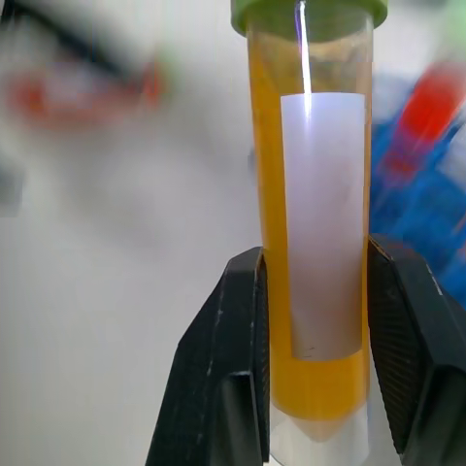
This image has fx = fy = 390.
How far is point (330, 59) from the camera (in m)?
0.08
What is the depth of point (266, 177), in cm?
8.5
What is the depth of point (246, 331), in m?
0.06
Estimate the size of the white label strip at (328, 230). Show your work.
Actual span ≈ 6.0 cm
Opposite edges: (322, 93), (334, 358)
Span in the image = √((334 − 322)² + (358 − 93)²) = 265 px
